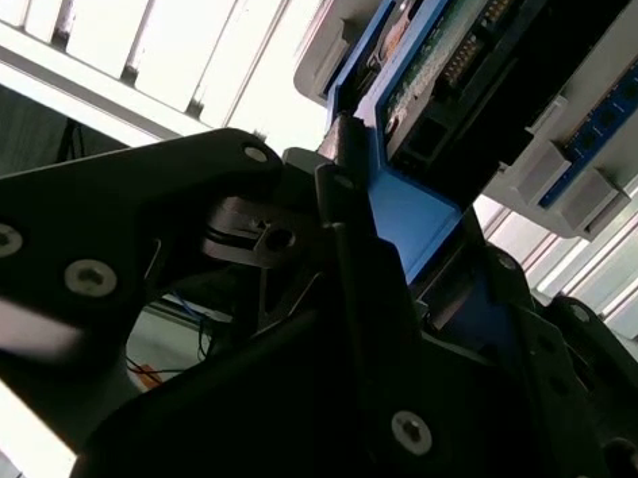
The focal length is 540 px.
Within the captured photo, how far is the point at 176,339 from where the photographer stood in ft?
4.475

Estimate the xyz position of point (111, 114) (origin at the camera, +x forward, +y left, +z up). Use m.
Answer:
(0.316, 0.121, 0.073)

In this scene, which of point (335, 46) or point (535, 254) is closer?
point (335, 46)

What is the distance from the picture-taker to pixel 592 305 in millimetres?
370

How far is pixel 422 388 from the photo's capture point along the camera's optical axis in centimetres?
7.3

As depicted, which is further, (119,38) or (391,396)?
(119,38)

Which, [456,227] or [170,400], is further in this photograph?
[456,227]

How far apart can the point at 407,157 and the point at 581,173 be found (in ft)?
0.650

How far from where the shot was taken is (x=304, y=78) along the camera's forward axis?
0.289m

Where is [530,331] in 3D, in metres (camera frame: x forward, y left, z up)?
(0.094, -0.038, -0.017)

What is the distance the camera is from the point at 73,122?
3.428 ft

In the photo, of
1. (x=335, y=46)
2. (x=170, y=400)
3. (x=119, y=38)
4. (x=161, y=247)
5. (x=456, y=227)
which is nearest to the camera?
(x=170, y=400)

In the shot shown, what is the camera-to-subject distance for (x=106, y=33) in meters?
0.290

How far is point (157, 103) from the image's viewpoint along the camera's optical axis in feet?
1.020

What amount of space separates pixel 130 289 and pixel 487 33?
0.088 metres

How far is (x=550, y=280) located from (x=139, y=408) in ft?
1.146

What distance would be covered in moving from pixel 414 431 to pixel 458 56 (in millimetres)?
85

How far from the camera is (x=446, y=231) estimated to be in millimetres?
134

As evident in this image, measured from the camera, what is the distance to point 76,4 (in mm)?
283

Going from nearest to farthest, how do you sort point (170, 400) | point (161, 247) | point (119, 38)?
1. point (170, 400)
2. point (161, 247)
3. point (119, 38)

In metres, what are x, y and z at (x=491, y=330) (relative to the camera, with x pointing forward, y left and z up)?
(0.103, -0.034, -0.018)

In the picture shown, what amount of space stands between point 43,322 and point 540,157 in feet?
0.956

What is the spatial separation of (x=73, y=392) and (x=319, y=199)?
0.056 metres
